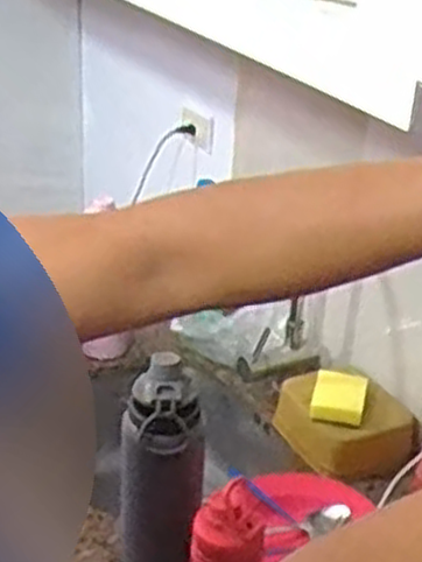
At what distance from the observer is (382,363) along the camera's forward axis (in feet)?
4.489

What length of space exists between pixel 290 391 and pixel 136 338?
10.71 inches

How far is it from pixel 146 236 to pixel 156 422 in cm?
37.1

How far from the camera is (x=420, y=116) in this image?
0.715 m

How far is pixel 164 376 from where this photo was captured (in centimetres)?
90.2

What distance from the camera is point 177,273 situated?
1.871ft

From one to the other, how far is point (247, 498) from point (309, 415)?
0.416 meters

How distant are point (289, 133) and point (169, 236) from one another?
0.949 m

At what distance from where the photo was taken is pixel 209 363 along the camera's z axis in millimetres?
1410

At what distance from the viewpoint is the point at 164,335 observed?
1393 millimetres

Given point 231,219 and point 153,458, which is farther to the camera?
point 153,458

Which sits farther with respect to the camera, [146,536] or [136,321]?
[146,536]

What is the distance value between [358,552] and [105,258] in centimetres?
27.8

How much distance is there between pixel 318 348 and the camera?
4.633ft

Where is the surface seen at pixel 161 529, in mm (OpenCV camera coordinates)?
(-55, 274, 968)

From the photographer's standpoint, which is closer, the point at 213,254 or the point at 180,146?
the point at 213,254

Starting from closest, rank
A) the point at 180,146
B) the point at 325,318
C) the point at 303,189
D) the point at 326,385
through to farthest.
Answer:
the point at 303,189, the point at 326,385, the point at 325,318, the point at 180,146

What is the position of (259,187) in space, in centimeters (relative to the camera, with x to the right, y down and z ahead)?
(3.1, -5.9, 56.5)

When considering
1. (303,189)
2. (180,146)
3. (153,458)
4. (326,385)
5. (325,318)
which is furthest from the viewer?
(180,146)

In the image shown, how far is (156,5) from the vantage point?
1067mm

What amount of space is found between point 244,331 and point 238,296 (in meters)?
0.819

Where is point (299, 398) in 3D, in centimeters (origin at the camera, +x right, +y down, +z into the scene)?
(12.5, 16.7, 125.0)

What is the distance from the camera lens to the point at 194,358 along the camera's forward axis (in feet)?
4.681
